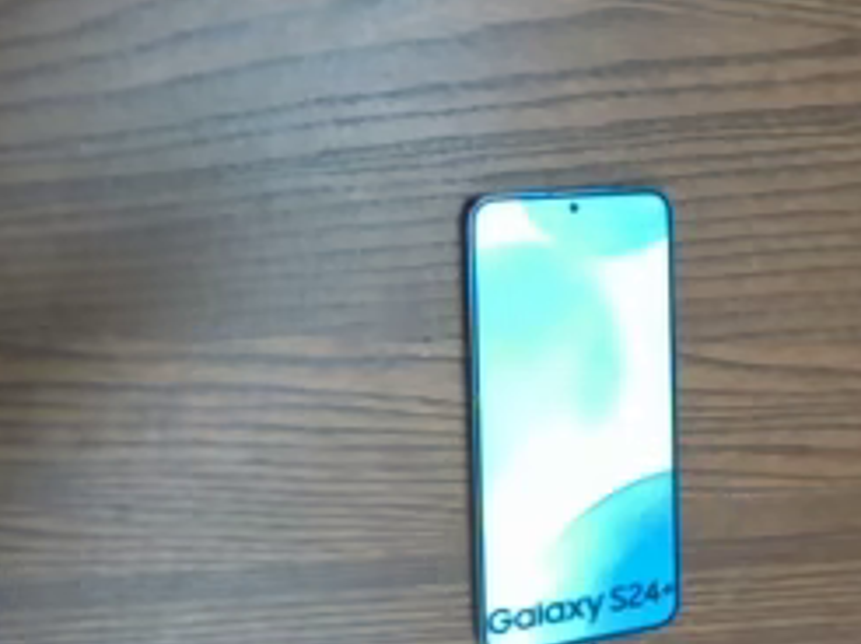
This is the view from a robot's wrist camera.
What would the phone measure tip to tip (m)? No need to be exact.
~0.16 m

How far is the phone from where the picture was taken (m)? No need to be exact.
~0.39 m

